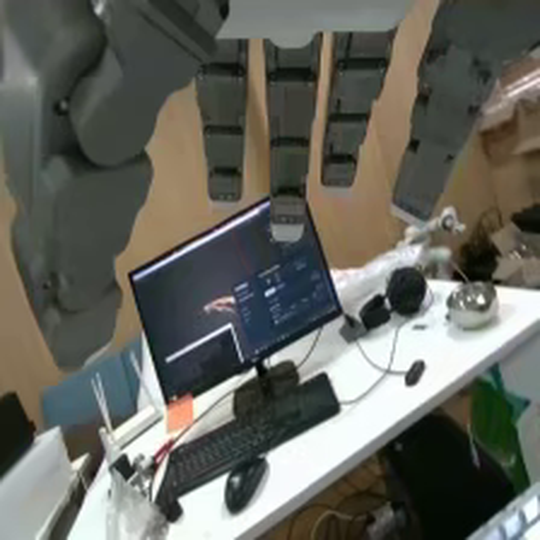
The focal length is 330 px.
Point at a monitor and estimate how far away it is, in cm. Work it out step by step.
Position in the image: (218, 304)
Endpoints: (150, 341), (322, 248)
Size in the image = √((322 - 150)² + (341 - 248)²) = 196 px
True size ≈ 53.8 cm
Depth = focal length · true size / size in the image = 330 · 53.8 / 196 = 90.6 cm
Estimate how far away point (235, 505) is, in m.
0.611
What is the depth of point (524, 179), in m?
2.856
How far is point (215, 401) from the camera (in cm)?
106.7
